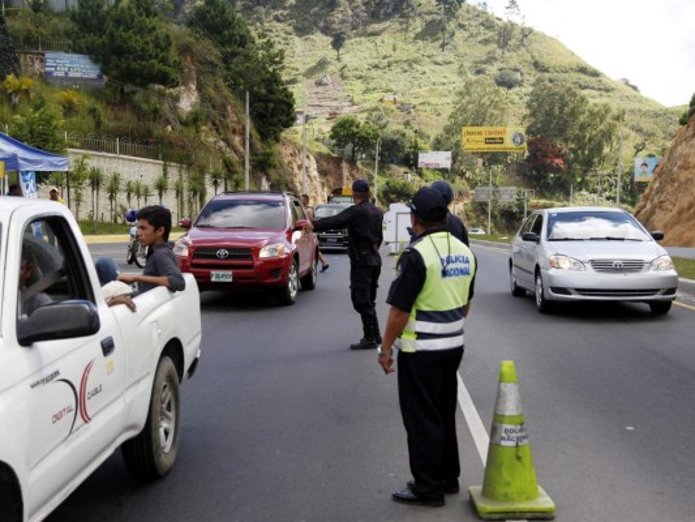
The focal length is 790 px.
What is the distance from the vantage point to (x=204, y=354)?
8.66 metres

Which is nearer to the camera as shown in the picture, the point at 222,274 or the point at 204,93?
the point at 222,274

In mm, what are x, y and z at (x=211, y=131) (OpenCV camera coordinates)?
(-10015, -9579, 58177)

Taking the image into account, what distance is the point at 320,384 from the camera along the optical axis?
23.9 ft

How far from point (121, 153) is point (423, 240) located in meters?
43.7

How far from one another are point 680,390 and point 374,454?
3277 mm

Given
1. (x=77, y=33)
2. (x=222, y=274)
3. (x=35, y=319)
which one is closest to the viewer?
(x=35, y=319)

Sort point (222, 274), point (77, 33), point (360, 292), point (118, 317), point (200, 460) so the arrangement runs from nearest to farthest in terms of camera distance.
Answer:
1. point (118, 317)
2. point (200, 460)
3. point (360, 292)
4. point (222, 274)
5. point (77, 33)

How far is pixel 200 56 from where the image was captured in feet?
200

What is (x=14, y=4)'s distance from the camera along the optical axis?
63433mm

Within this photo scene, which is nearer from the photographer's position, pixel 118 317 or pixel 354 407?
pixel 118 317

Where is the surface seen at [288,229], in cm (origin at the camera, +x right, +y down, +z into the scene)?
(-100, -54, 1340)

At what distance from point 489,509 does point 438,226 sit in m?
1.51

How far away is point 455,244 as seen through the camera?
4.29m

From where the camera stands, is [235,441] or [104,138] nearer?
[235,441]

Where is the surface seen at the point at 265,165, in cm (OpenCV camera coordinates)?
(-659, -768, 6318)

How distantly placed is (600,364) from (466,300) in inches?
169

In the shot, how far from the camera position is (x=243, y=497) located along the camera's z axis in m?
4.37

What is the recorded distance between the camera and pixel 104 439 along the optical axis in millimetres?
3689

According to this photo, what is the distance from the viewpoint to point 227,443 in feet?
17.7

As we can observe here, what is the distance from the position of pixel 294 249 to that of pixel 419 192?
8.79 metres

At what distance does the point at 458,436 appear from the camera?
18.4 feet

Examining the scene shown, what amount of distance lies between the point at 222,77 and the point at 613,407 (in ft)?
198
